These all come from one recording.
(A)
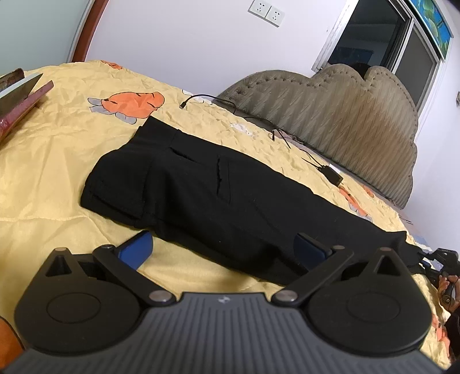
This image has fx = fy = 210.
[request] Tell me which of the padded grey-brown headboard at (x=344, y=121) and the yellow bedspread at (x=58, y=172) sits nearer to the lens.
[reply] yellow bedspread
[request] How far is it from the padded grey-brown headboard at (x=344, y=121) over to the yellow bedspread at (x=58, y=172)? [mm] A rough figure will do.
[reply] 1362
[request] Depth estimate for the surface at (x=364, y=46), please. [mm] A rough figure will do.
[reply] 2402
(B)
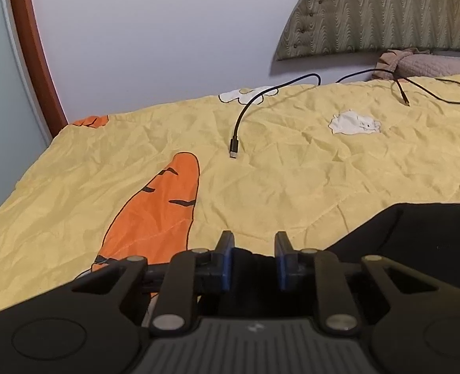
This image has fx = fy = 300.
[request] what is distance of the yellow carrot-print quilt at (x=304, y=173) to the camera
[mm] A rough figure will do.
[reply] 307
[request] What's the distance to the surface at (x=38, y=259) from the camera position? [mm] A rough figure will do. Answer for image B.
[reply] 251
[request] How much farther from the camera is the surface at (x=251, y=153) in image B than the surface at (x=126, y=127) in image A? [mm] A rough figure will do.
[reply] 93
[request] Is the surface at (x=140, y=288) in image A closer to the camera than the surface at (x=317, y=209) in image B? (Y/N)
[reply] Y
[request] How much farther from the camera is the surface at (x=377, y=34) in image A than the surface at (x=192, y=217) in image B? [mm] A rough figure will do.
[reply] 1797
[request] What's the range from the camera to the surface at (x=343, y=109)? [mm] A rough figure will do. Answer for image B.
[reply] 407
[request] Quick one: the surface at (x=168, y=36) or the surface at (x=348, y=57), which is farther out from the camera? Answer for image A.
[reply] surface at (x=348, y=57)
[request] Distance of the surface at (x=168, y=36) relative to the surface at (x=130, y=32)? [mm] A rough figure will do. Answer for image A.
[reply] 201
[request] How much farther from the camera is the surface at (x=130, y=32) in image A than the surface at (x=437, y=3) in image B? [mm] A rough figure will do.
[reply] 131
